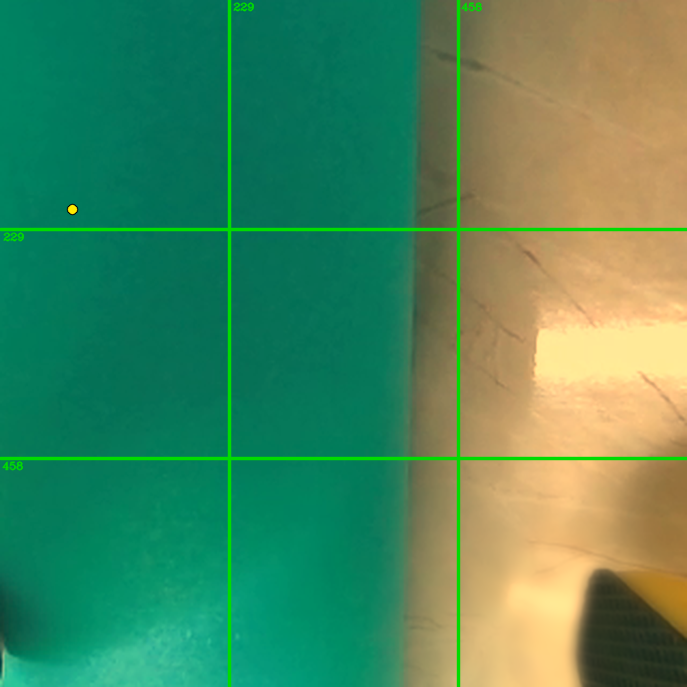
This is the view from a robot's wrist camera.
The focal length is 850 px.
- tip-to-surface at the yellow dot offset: Left by 1 inch / up by 2 inches / back by 0 inches
